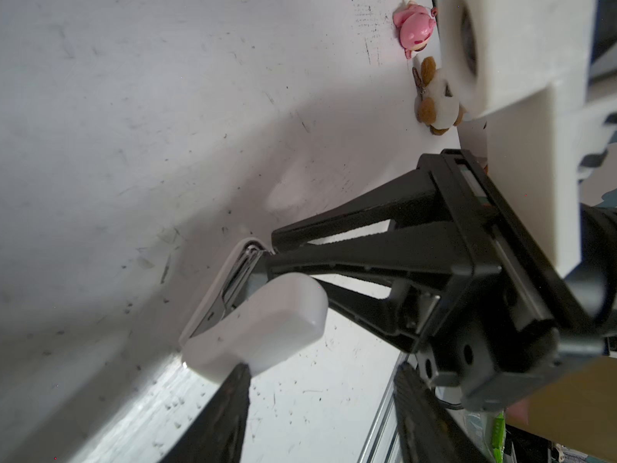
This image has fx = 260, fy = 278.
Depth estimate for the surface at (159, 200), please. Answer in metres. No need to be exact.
0.11
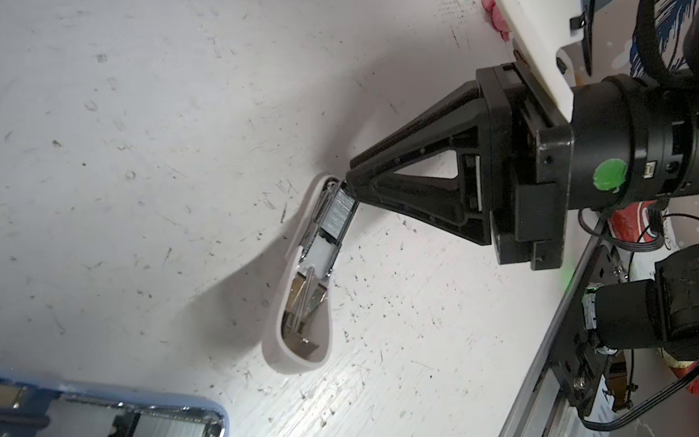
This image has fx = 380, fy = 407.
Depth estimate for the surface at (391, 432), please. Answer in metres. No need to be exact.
0.21
